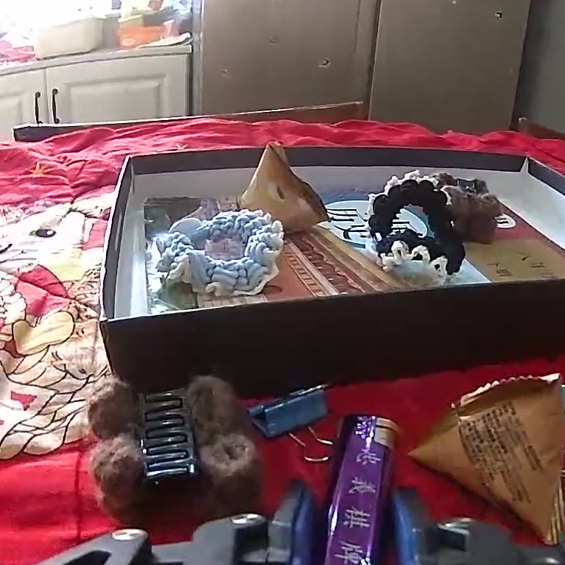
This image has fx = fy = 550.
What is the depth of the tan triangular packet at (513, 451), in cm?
17.7
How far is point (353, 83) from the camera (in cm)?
131.1
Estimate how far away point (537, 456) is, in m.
0.163
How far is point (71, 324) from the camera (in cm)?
23.4
